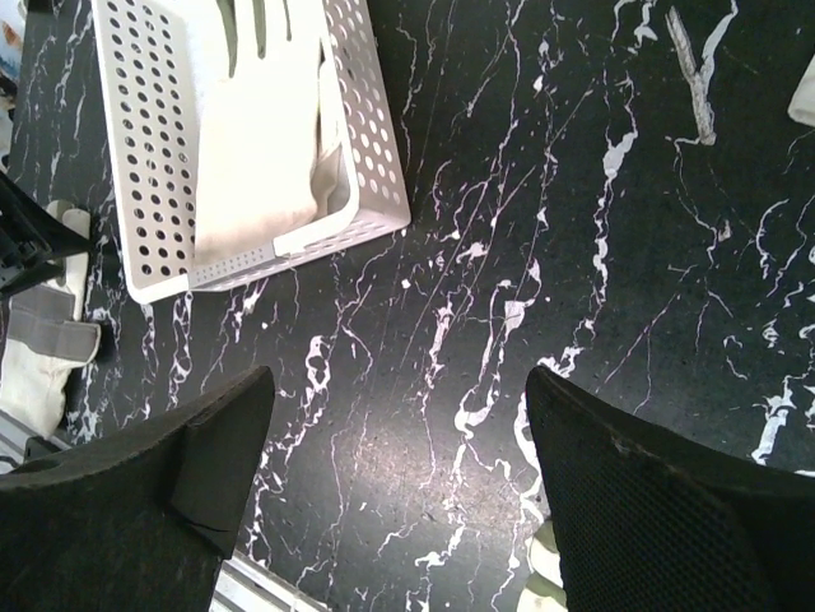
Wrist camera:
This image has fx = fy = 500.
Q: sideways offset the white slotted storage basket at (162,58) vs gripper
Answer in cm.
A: Left: 21 centimetres.
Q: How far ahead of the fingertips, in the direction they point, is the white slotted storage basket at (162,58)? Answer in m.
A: 0.37 metres.
